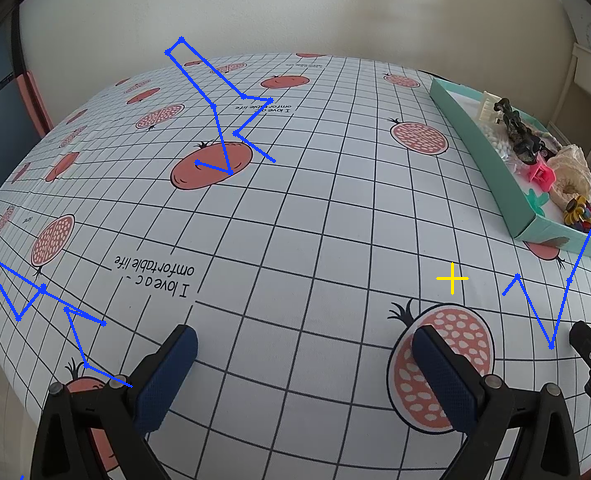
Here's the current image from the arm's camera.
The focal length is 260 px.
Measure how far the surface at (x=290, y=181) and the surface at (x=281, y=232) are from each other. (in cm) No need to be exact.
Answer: ~5 centimeters
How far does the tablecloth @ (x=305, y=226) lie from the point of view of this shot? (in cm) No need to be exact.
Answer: ~15 centimeters
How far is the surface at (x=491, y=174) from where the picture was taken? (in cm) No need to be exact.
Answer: ~17 centimeters
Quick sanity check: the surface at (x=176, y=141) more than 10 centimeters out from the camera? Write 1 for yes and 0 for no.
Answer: 1
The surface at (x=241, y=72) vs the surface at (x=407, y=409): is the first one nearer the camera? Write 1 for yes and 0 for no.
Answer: 0
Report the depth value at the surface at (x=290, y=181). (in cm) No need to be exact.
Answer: ~18 centimeters
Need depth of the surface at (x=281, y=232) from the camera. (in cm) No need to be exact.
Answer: ~15 centimeters
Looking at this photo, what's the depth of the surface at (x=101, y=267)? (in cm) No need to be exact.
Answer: ~14 centimeters
